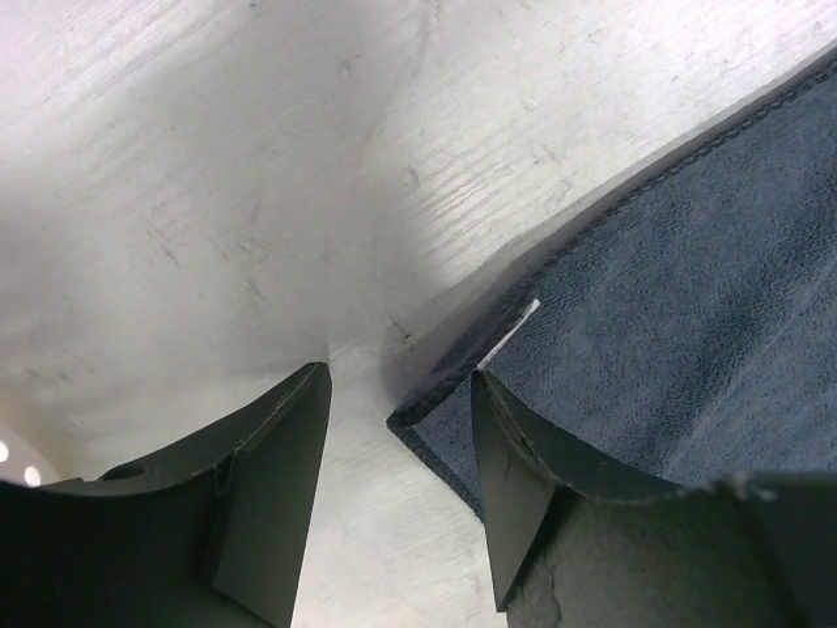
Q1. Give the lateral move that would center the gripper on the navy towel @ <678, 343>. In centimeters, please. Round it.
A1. 9 cm to the right

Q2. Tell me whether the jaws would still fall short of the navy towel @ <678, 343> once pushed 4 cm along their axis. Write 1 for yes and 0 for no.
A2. 0

